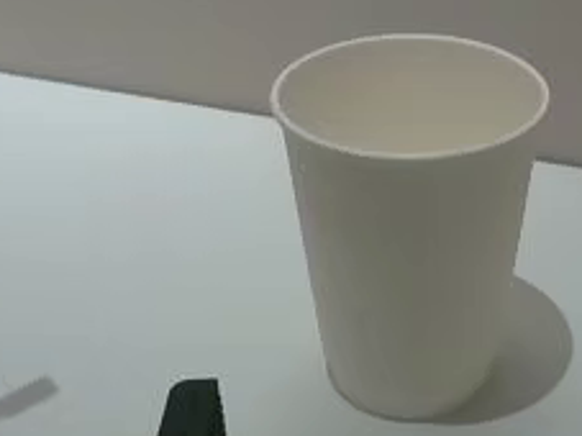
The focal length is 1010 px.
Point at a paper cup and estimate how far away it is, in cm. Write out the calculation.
Location: (408, 126)
Endpoints: (349, 397), (422, 35)
Apparent size = √((422 − 349)² + (397 − 35)²) = 369 px
True size ≈ 12.7 cm
Depth = focal length × true size / apparent size = 1010 × 12.7 / 369 = 34.8 cm
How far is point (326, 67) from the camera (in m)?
0.347
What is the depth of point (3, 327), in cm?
39.2
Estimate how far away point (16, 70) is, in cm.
57.4
